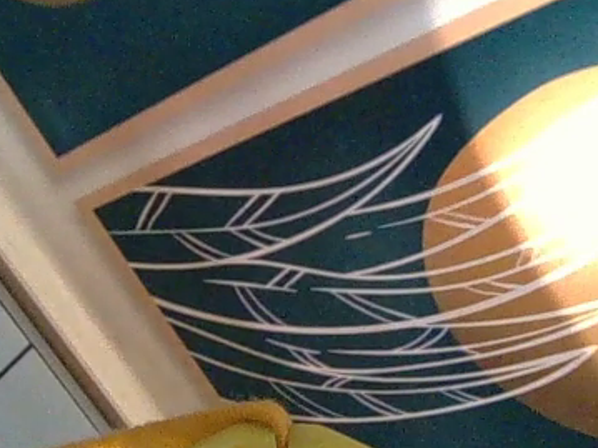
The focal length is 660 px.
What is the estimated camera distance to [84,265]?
1.551 ft

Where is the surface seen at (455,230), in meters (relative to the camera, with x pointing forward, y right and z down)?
(0.365, 0.085, 0.004)

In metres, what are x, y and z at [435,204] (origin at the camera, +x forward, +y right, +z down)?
(0.361, 0.074, -0.011)

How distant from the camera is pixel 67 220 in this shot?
45.7cm

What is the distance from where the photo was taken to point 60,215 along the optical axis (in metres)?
0.456

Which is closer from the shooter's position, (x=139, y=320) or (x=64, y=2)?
(x=64, y=2)

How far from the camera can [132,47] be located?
374 mm

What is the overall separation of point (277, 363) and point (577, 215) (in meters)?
0.224

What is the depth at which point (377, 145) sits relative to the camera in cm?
35.5

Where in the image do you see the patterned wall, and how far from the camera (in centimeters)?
[405,32], 32.0 centimeters

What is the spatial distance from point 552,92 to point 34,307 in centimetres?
39.7

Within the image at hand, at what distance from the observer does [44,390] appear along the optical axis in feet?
1.645

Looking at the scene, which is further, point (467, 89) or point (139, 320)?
point (139, 320)

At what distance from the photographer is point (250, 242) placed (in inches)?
16.40

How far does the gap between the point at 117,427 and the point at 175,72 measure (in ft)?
1.050

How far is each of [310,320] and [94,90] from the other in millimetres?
199

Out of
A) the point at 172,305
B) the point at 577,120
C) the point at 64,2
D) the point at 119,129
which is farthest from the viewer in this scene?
the point at 172,305

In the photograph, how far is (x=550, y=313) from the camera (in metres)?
0.372
